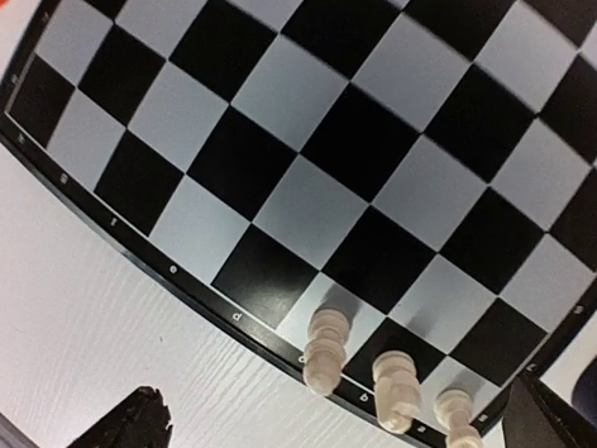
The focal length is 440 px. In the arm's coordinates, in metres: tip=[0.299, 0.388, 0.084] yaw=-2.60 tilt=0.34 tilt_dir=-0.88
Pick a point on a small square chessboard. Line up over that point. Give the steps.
Small square chessboard: pixel (361, 142)
Going straight down, the gripper lands at: (345, 306)
Gap right in the picture ≈ 0.006 m
Gap up in the picture ≈ 0.062 m
Picture right, in the arm's axes = (cos(yaw), sin(yaw)) = (cos(-2.60), sin(-2.60)) = (-0.857, -0.516)
Picture up, in the arm's axes = (-sin(yaw), cos(yaw)) = (0.516, -0.857)
Move = gap right × picture right + gap up × picture up = 0.006 × (-0.857, -0.516) + 0.062 × (0.516, -0.857) = (0.027, -0.056) m
New position = tip + move = (0.299, 0.388) + (0.027, -0.056) = (0.326, 0.332) m
Distance to move = √(0.027² + (-0.056)²) = 0.062 m
Lined up before moving (within 0.02 m)? 0.062 ≥ 0.02, so no
